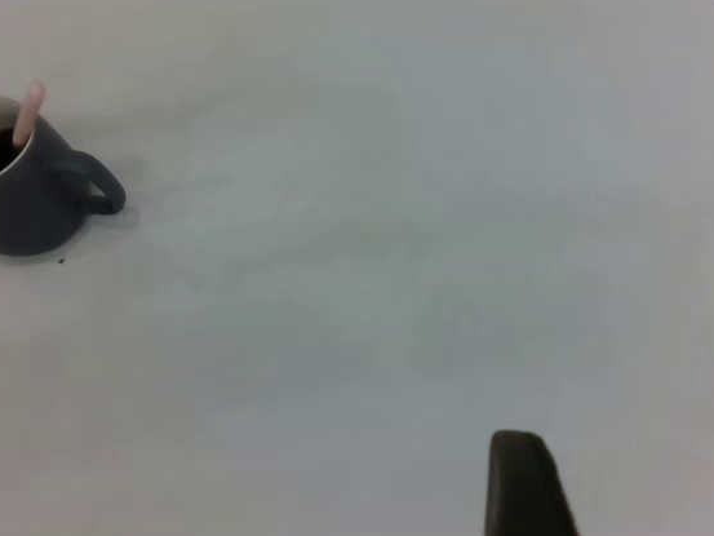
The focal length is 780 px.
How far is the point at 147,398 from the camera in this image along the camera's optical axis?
508mm

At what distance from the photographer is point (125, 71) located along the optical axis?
655 millimetres

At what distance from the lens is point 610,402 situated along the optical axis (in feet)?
1.586

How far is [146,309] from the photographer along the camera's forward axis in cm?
54.1

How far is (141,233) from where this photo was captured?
57.3cm

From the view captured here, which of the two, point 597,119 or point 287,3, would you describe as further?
point 287,3

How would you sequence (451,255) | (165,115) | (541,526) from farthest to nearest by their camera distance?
(165,115), (451,255), (541,526)

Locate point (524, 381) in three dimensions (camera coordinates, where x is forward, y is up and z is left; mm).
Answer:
(494, -71, -105)

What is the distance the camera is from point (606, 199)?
1.825 ft

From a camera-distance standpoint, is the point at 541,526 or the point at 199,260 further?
the point at 199,260

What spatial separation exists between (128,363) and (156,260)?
0.261 ft

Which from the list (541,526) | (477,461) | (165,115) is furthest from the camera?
(165,115)

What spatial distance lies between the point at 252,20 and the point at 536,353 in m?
0.376

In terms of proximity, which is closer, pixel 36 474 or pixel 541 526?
pixel 541 526

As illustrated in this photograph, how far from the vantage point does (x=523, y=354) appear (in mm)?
503

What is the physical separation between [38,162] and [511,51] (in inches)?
14.45

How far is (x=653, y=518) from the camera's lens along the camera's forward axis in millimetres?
448

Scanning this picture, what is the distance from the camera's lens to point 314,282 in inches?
21.31

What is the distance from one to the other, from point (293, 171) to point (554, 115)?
0.201m

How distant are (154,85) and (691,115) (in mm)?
418

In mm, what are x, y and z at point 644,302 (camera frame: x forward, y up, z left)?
(515, -23, -187)

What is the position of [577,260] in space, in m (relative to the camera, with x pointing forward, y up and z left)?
(0.534, 0.005, -0.149)

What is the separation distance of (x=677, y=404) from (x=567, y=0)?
351mm
